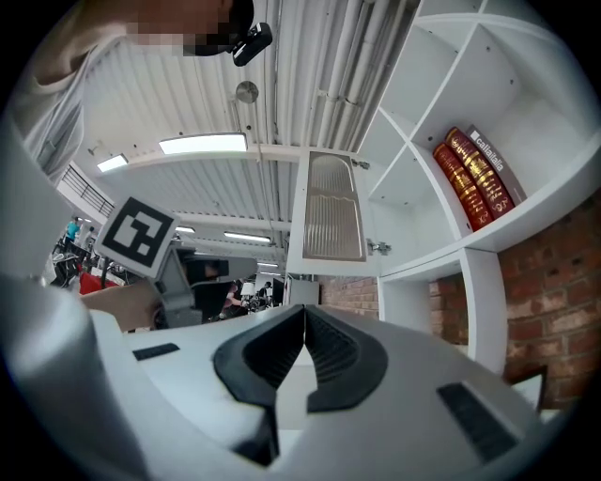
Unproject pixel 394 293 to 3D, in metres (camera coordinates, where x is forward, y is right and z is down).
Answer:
(0.388, 0.290, 0.178)

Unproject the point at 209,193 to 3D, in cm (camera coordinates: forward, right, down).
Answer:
(254.7, -192.0, -89.4)

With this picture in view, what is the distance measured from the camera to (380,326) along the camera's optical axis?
0.068m

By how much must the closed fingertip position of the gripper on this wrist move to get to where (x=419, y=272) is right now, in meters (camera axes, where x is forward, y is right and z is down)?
(0.178, 0.289, 0.033)

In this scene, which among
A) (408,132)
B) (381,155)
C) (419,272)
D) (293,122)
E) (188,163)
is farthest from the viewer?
(188,163)

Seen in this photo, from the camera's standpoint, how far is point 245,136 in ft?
3.853

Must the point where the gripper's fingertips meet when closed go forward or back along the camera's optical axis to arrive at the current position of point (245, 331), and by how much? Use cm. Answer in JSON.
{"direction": "back", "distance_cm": 4.2}

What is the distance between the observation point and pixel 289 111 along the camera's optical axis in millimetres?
1222

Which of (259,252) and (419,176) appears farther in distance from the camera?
(259,252)

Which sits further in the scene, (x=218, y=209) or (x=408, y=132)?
(x=218, y=209)

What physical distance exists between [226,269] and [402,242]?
0.565m

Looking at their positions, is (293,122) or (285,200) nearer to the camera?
(293,122)

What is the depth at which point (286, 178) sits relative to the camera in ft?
7.066

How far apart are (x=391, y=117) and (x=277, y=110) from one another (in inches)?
56.30

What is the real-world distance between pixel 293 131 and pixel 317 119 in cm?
31.9

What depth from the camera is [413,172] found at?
388 mm

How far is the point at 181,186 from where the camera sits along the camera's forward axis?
2304mm

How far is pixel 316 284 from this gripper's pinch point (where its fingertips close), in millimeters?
2456

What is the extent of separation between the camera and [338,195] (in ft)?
1.767

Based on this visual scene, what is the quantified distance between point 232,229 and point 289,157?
9.458ft

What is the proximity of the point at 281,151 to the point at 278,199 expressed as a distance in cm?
118.1

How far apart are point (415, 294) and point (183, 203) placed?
4256 millimetres

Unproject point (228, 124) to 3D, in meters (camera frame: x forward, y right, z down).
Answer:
(1.324, -0.898, -1.360)

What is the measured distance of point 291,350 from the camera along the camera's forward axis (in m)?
0.086

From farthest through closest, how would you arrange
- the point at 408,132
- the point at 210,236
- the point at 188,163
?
the point at 210,236 > the point at 188,163 > the point at 408,132

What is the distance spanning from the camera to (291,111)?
1.221 metres

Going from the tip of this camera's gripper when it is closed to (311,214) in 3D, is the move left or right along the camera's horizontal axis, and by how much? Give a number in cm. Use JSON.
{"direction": "right", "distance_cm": 3.5}
